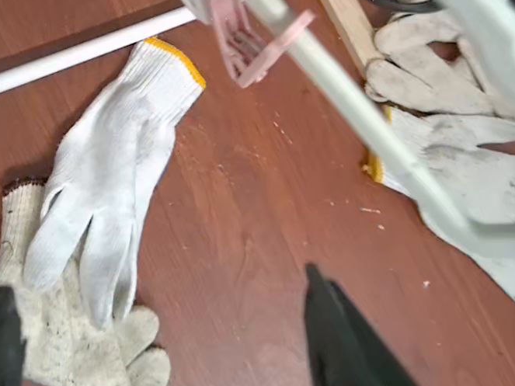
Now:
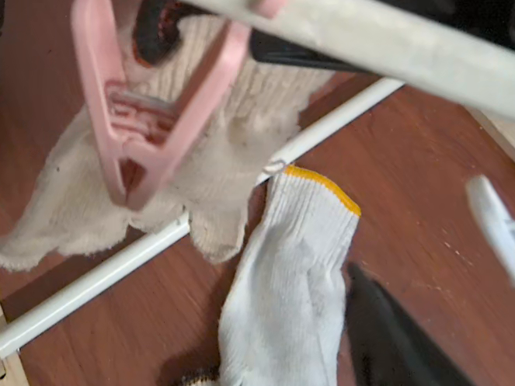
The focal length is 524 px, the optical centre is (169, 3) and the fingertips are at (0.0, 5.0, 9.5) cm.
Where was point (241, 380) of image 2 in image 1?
[61, 187]
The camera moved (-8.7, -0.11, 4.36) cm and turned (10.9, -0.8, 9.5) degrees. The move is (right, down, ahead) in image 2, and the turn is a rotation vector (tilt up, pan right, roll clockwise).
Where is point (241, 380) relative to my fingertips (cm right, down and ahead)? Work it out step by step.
Same point in image 1: (61, 187)
Lens distortion: small
Corrected for the turn = (61, 187) rotated by (-10.9, 0.8, -9.5) degrees = (102, 324)
Parallax in x = 102 - 241 = -139 px
Pixels from centre = 102 - 169 = -67 px
Depth = (focal length · move right - pixels from centre · move ahead) / parallax = (524 · (-8.7) - (-67) · 4.36) / (-139) = (-4558.8 - (-292.12)) / (-139) = -4266.68 / (-139) = 30.7 cm
Right of the camera ≈ 4.2 cm
Down from the camera ≈ 20.7 cm
From the fingertips = (right, down, depth) - fingertips = (4.2, 20.7, 30.7) - (0.0, 5.0, 9.5) = (4.2, 15.7, 21.2) cm
Would closing now pinch that exact spot? no
